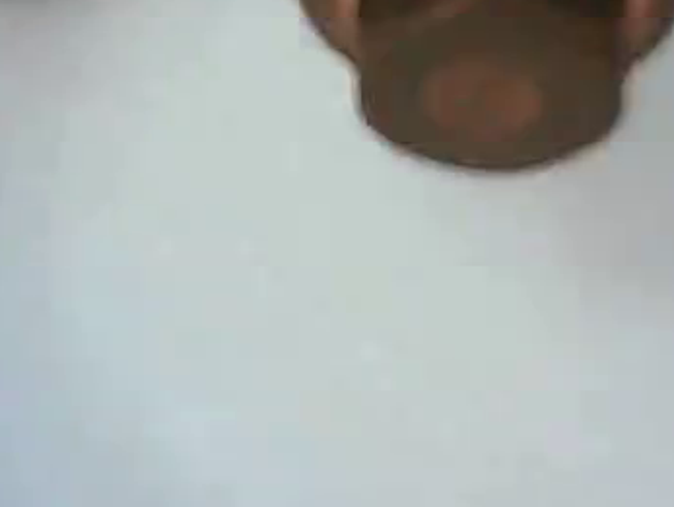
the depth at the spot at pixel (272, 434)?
154 mm

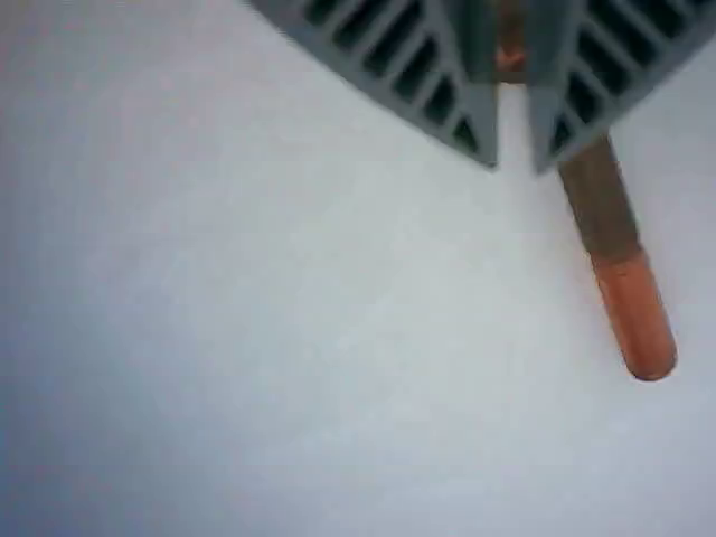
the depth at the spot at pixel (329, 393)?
170 mm

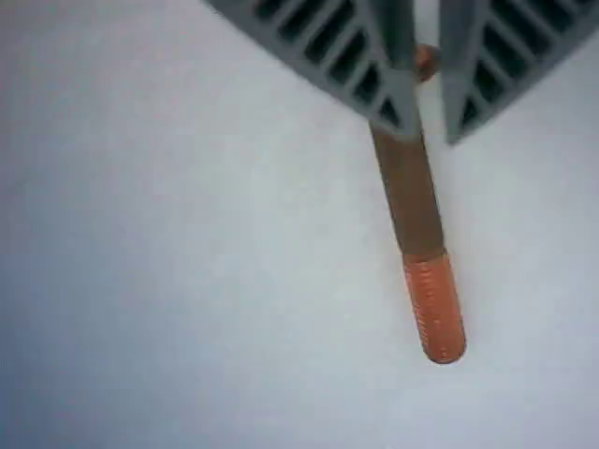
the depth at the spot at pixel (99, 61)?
224 mm

